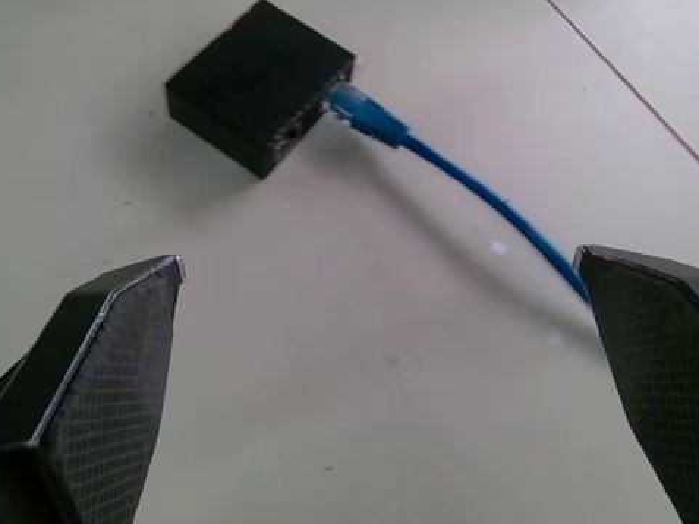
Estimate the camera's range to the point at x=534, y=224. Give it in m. around 0.215 meters
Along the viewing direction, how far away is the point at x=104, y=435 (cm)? around 6.7 centimeters
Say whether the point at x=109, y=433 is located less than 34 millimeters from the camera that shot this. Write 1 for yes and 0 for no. 0
